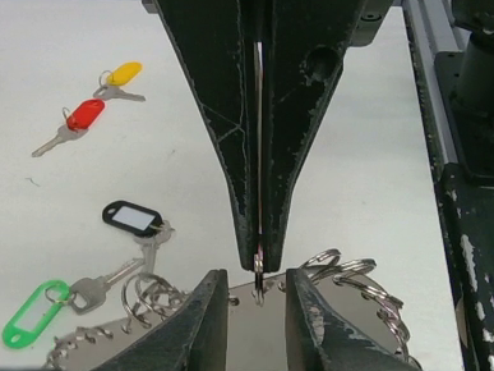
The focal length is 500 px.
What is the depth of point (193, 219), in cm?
35.1
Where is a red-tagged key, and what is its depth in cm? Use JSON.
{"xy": [83, 117], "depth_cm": 44.3}
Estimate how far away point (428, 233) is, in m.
0.34
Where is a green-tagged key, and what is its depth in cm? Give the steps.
Pixel: (27, 323)
Edges: (9, 347), (62, 281)
Size in the image = √((62 − 9)² + (347 − 281)²) = 85 px
Real size ≈ 4.8 cm
Depth = focal length × real size / size in the image = 500 × 4.8 / 85 = 28.2 cm
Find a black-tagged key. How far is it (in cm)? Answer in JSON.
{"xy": [129, 216], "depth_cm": 34.9}
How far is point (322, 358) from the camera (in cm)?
8.1
